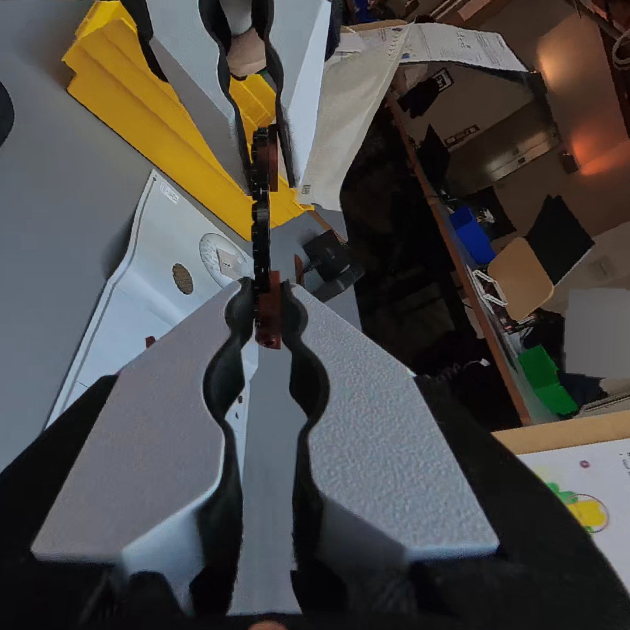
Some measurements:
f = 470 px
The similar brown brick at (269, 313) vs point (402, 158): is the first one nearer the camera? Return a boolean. true
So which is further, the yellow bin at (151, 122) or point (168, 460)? the yellow bin at (151, 122)
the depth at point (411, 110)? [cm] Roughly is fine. approximately 480 centimetres
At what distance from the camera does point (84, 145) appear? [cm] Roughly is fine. approximately 44 centimetres
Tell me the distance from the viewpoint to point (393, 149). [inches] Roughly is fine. approximately 118 inches
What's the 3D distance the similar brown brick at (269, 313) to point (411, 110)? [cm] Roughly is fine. approximately 517 centimetres
